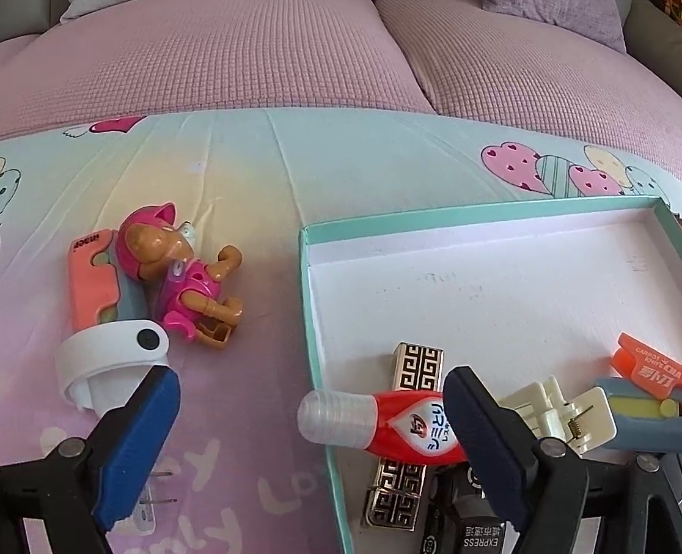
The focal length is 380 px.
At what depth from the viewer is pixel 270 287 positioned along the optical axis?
0.619ft

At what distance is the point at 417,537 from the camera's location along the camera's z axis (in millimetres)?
129

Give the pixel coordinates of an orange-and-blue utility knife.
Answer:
[659,394]

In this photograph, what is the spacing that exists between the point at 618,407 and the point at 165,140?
330mm

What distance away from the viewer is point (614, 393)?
0.470ft

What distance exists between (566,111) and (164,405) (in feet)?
1.526

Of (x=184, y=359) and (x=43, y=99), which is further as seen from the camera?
(x=43, y=99)

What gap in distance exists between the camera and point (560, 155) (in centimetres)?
27.6

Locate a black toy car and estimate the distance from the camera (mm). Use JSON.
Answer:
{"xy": [458, 553], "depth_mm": 103}

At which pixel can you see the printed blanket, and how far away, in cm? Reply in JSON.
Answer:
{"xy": [219, 461], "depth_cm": 14.3}

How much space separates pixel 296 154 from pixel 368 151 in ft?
0.164

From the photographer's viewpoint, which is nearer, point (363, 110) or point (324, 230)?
point (324, 230)

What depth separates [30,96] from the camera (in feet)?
0.998

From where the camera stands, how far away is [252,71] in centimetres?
32.3

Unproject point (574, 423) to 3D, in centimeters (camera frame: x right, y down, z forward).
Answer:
(9.0, 5.5, 11.5)

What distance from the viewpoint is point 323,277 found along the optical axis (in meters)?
0.191

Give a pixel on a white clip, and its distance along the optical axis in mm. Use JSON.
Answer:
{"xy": [555, 406], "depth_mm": 123}

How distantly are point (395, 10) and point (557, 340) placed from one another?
0.649m

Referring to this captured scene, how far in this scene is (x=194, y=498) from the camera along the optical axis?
133 millimetres

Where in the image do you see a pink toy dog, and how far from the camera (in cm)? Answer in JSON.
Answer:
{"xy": [183, 272], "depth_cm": 15.2}

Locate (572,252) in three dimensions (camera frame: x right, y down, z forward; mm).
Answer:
(153, -15, 213)

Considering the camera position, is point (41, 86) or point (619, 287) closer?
point (619, 287)

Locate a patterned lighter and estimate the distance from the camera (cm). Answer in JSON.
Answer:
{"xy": [398, 494], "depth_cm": 12.5}
